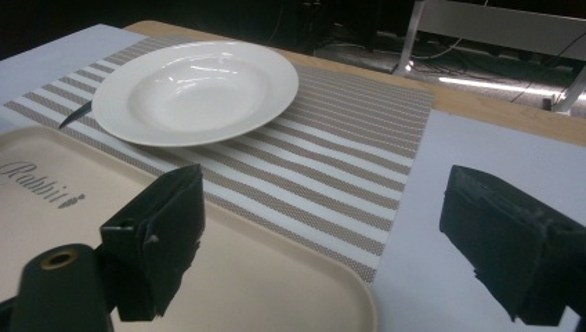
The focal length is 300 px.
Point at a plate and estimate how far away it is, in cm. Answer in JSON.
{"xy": [196, 93], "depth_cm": 36.0}
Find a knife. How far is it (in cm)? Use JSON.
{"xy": [82, 111], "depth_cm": 34.3}
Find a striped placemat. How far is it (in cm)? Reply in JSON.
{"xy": [310, 176], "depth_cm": 27.2}
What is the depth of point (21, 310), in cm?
4.7
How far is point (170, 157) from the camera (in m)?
0.291
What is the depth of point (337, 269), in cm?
19.8
